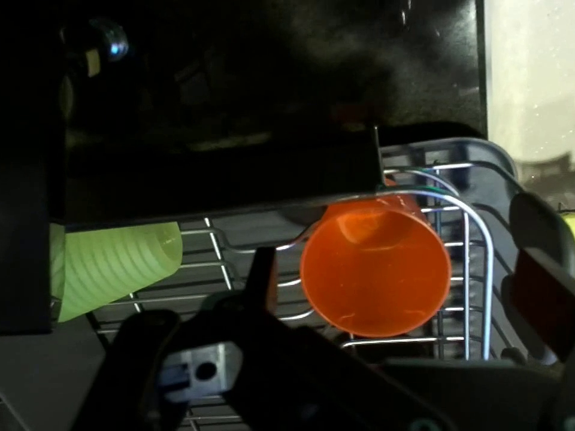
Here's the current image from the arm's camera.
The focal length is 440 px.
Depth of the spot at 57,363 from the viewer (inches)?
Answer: 13.2 inches
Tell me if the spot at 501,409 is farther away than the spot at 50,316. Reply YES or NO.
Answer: NO
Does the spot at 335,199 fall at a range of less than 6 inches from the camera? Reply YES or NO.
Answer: NO
